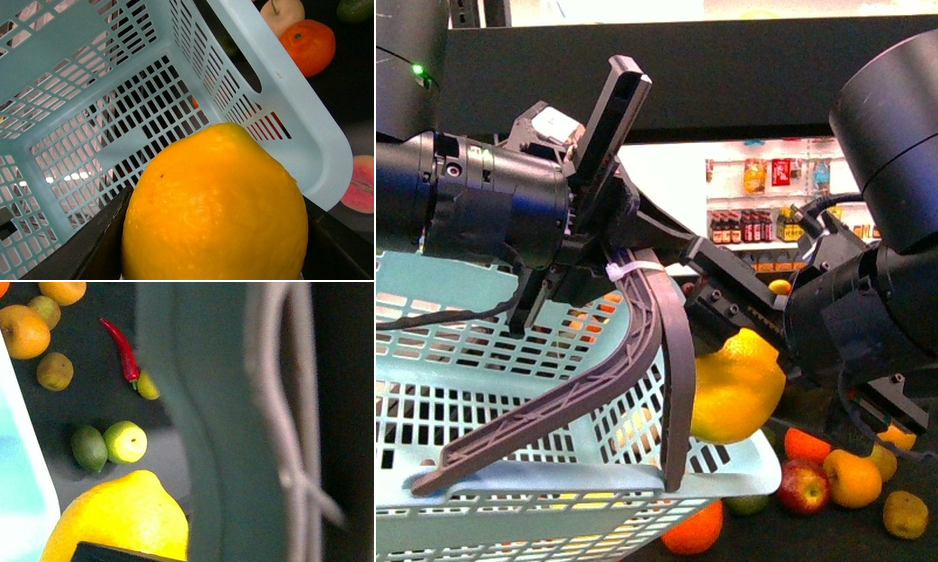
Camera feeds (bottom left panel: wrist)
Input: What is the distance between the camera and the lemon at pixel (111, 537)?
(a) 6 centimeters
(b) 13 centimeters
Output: b
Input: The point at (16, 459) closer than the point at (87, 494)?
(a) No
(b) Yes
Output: a
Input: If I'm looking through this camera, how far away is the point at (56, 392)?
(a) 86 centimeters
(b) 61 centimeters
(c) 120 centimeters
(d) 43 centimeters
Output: b
